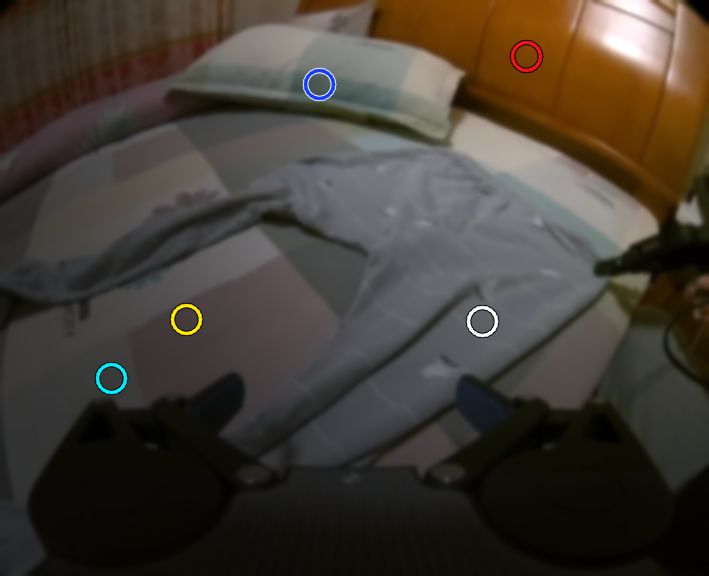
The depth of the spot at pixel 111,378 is 21.4 centimeters.
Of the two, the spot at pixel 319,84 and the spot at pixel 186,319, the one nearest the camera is the spot at pixel 186,319.
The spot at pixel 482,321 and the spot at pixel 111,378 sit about 32.1 centimeters from each other.
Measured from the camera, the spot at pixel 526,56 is 59.4 centimeters away.
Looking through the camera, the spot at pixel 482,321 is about 27.4 centimeters away.
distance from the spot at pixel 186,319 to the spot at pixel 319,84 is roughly 56.8 centimeters
